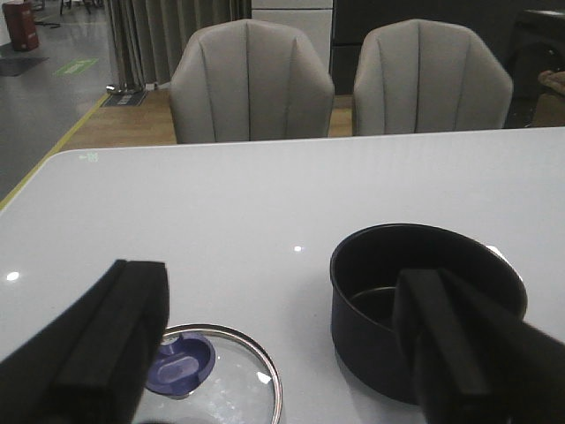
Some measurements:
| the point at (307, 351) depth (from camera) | 0.430 metres |
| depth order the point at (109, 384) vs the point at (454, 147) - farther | the point at (454, 147) |
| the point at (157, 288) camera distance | 0.096 metres |
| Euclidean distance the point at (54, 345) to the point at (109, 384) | 0.013 metres |
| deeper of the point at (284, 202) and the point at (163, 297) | the point at (284, 202) |
